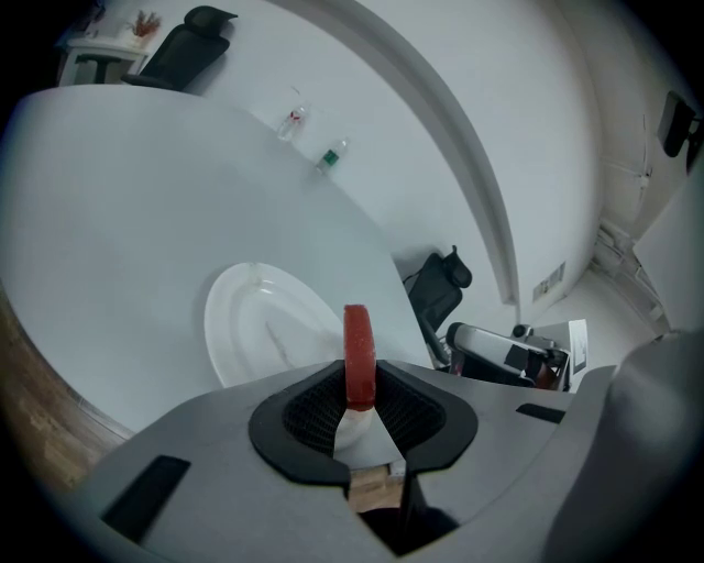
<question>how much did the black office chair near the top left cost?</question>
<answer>can't tell from the photo</answer>
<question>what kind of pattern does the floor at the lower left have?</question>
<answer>brown wood grain</answer>
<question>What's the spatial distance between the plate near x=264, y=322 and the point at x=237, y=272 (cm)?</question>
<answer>Around 4.7 cm.</answer>
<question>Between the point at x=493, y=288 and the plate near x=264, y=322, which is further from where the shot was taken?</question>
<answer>The point at x=493, y=288.</answer>
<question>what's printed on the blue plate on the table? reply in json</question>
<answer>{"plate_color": "white", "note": "the plate on the table is white, not blue, and no print is visible on it"}</answer>
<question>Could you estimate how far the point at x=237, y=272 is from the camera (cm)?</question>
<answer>Around 11.8 cm.</answer>
